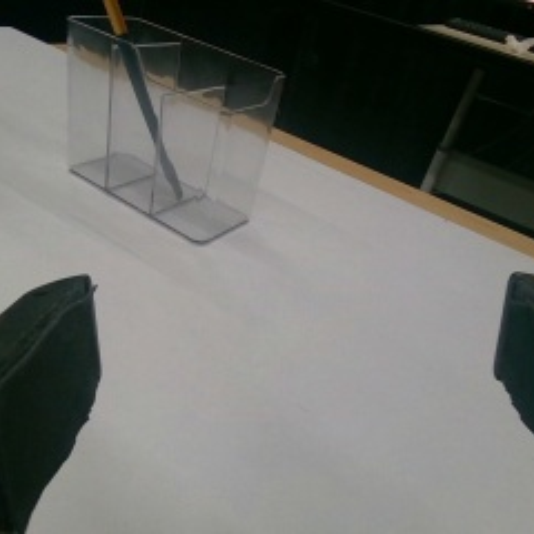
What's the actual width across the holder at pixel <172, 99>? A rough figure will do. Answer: Close to 13 centimeters.
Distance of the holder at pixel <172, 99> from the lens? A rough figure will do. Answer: The camera is 26 centimeters from the holder at pixel <172, 99>.
